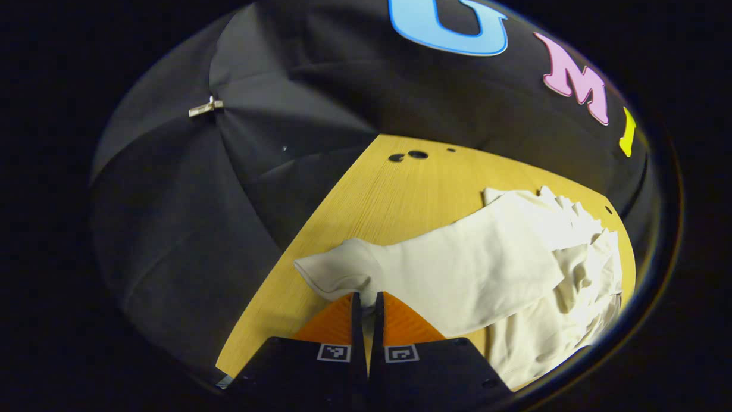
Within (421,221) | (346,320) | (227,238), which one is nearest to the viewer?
(346,320)

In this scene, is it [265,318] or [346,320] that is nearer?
[346,320]

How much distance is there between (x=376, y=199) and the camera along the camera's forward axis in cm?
31.5

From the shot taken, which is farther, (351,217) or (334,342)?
(351,217)

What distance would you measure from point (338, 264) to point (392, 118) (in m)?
0.466

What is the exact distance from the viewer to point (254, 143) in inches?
16.81

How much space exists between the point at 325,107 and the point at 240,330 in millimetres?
563

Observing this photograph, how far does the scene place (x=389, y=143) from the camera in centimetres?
51.6

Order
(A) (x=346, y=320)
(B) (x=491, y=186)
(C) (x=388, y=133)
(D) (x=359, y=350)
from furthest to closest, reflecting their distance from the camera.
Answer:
(C) (x=388, y=133), (B) (x=491, y=186), (A) (x=346, y=320), (D) (x=359, y=350)

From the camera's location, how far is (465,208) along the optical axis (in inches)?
11.55

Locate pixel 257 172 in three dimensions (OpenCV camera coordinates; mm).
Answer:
(-304, -109, 466)

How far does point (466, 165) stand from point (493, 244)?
302 mm

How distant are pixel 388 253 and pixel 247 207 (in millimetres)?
459

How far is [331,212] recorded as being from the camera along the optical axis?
0.950ft

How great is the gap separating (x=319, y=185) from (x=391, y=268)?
17.58 inches

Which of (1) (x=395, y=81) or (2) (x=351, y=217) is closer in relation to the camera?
(2) (x=351, y=217)

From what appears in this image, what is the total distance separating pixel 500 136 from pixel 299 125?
0.564 metres

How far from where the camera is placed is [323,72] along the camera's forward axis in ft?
1.215

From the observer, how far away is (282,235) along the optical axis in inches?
22.95

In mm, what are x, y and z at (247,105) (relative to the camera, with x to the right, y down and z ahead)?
(-308, -300, 360)

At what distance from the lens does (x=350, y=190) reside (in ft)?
1.099

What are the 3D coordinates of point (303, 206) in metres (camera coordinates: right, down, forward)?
(-0.199, 0.000, 0.580)

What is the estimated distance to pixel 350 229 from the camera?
0.261 metres
